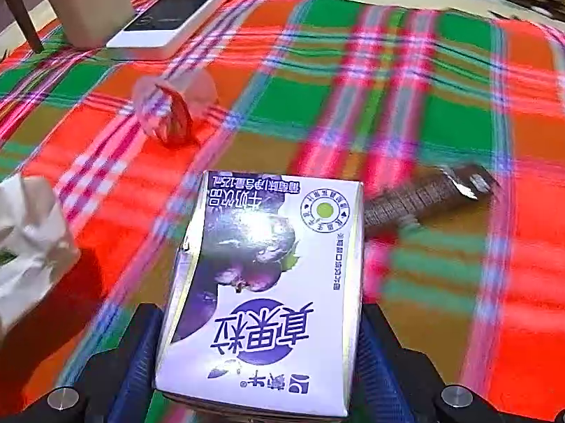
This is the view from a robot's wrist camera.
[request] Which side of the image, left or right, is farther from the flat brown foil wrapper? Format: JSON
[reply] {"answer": "left"}
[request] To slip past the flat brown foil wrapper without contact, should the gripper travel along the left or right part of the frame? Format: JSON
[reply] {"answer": "left"}
